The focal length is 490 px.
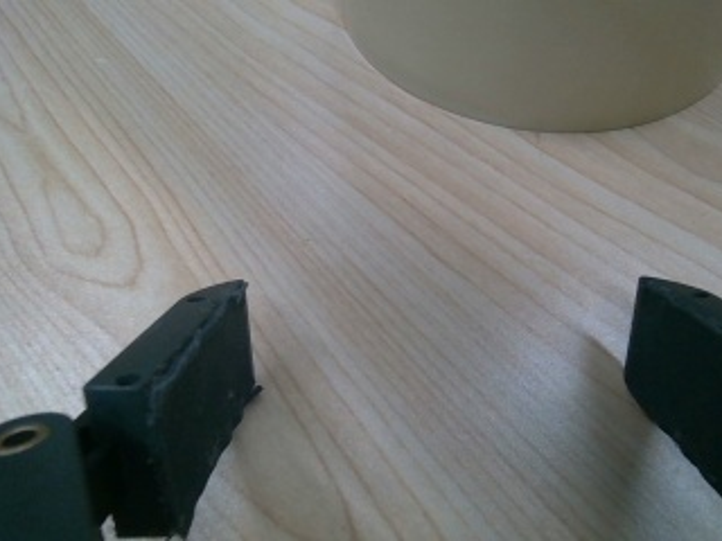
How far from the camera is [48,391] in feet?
0.345

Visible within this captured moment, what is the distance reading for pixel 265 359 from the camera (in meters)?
0.105

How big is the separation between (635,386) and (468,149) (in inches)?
2.83

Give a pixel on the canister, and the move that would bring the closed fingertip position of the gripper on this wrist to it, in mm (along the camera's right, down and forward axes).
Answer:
[551,57], offset (28, -59, 0)

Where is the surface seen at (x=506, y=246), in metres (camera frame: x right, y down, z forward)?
(0.035, -0.006, 0.115)

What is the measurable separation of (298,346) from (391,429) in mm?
26

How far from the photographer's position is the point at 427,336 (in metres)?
0.105

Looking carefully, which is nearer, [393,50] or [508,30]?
[508,30]

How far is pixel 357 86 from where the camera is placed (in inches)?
5.69

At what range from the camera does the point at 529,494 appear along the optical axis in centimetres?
8.9

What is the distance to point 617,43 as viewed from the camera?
0.107 metres

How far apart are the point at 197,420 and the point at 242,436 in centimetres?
3.1

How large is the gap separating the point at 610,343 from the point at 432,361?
3.9 cm

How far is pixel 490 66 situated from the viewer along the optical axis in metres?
0.119

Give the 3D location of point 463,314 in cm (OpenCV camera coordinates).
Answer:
(2.3, 1.0, 10.7)

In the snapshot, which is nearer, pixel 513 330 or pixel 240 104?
pixel 513 330

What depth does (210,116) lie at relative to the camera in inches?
5.59
